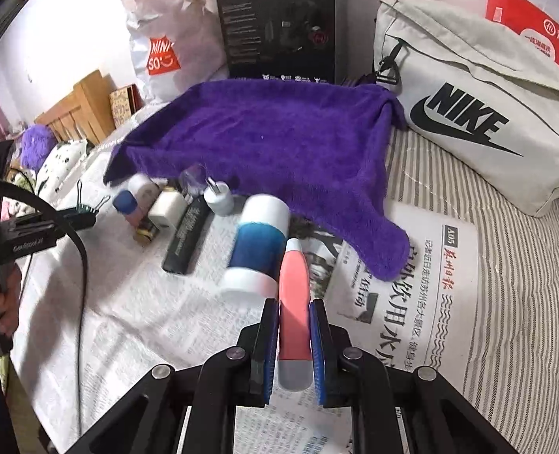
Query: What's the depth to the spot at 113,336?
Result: I'd say 14.8cm.
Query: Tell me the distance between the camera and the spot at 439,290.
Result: 14.2cm, roughly.
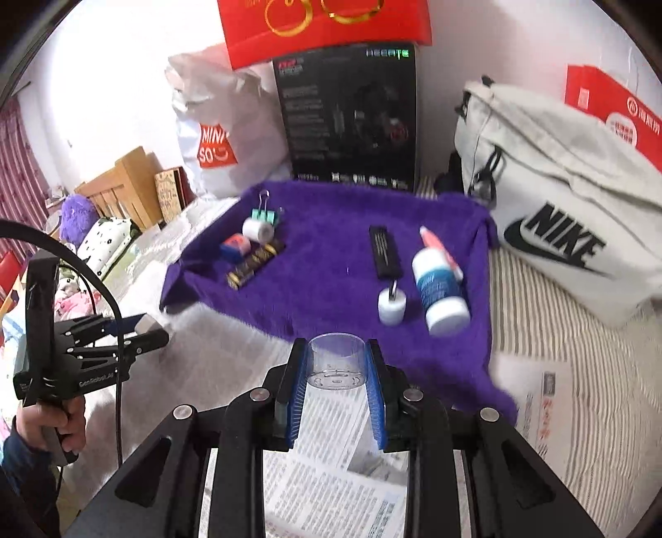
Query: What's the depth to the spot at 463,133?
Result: I'd say 26.3cm.
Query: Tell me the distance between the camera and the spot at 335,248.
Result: 29.0cm, roughly.
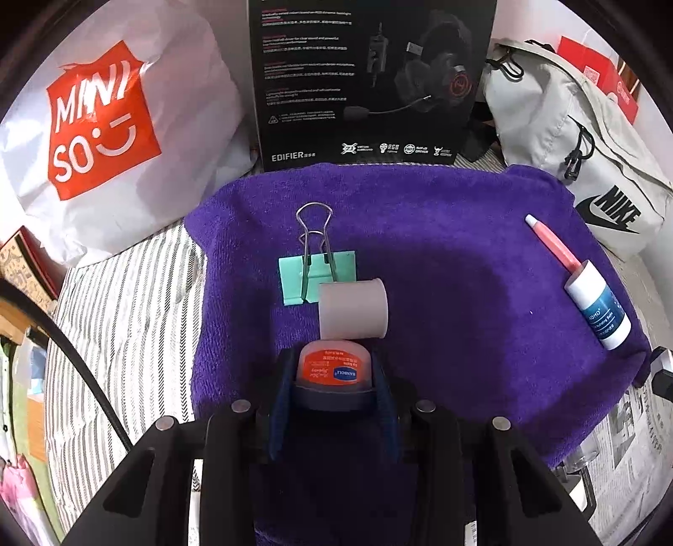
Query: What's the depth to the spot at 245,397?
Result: I'd say 8.3cm.
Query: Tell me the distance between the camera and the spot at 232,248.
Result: 12.8cm, roughly.
